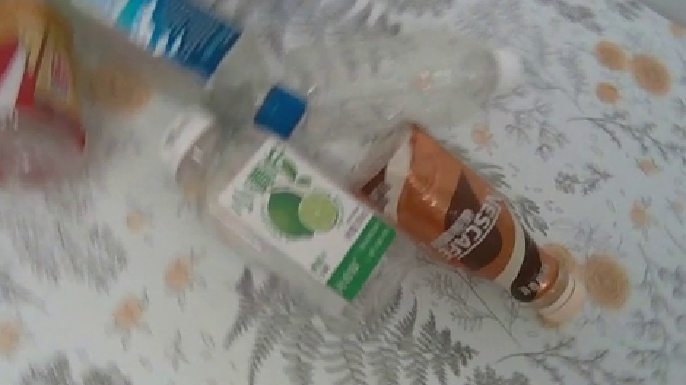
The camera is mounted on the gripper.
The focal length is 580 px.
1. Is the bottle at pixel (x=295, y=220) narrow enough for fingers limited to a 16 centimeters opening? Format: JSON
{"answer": true}
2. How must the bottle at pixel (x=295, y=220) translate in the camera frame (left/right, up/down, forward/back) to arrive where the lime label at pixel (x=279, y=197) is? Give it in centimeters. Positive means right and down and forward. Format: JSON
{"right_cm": -0.9, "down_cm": -1.3, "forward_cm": 0.1}
